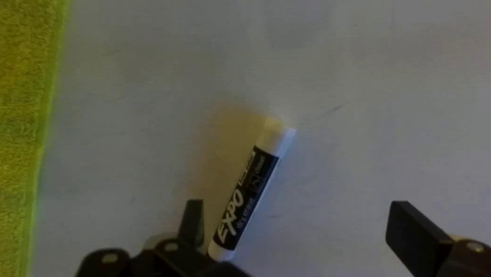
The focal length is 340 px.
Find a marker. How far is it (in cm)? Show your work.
Pixel: (277, 134)
Edges: (236, 184), (261, 197)
Apparent span = √((261 − 236)² + (197 − 184)²) = 28 px
Actual span ≈ 1.7 cm
Depth = focal length × actual span / apparent span = 340 × 1.7 / 28 = 20.6 cm
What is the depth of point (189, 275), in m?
0.095
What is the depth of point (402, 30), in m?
0.195
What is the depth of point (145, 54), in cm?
20.2
